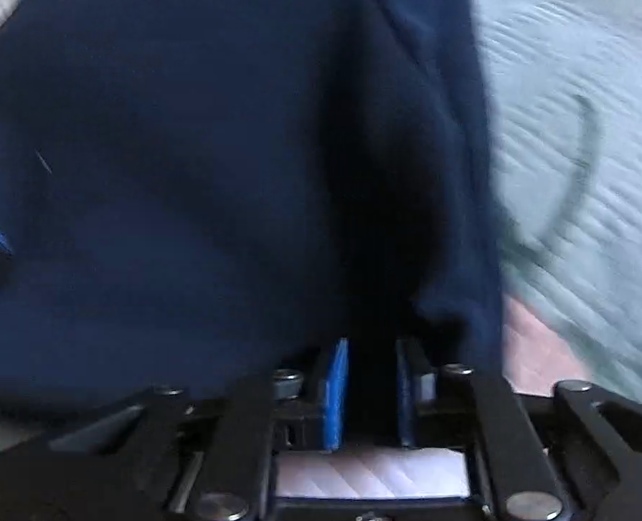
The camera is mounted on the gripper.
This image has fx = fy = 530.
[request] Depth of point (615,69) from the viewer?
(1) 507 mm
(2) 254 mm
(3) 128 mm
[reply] 2
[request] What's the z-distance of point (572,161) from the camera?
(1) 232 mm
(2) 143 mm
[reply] 1
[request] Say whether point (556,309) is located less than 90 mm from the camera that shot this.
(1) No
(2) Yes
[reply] 1
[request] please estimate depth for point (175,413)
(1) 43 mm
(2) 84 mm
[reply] 2
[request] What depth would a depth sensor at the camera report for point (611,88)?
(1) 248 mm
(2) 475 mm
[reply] 1
